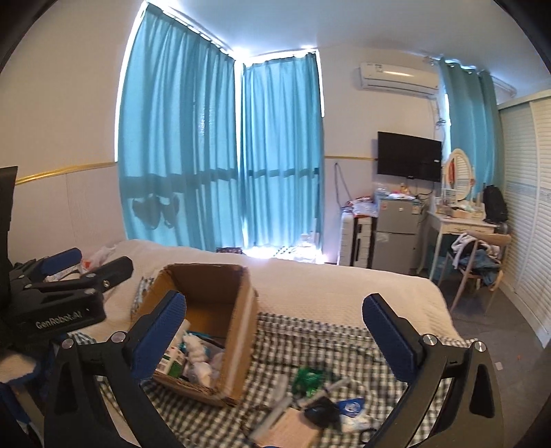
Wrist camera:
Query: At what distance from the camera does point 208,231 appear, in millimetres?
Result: 1803mm
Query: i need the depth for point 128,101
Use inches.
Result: 33.1in
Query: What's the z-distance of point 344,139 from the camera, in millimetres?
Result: 1903mm
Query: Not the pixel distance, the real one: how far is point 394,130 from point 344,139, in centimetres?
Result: 53.9cm
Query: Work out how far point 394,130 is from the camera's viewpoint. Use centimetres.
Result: 168.8cm
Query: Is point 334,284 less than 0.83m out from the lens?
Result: yes
